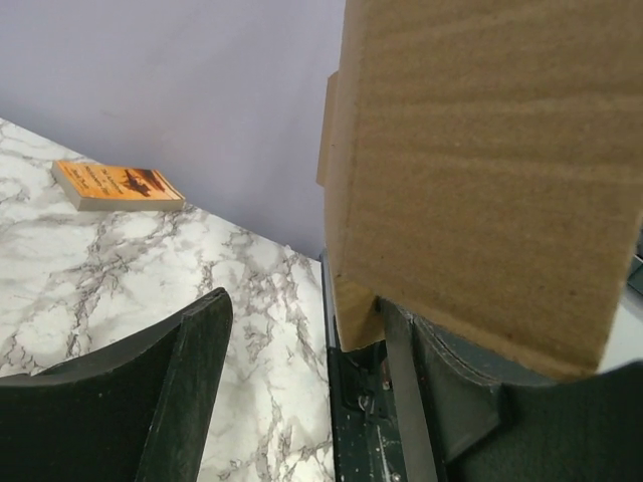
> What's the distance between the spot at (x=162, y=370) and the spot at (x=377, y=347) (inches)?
20.2 in
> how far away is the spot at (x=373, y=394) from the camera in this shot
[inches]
Its depth is about 22.1 in.
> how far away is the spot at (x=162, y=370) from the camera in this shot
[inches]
About 3.3 in from the camera.
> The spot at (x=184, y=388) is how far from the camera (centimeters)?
It's about 9.8 cm away.
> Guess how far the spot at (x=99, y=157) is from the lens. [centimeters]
74.0 cm, roughly.
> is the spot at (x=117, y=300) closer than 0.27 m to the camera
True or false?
False.
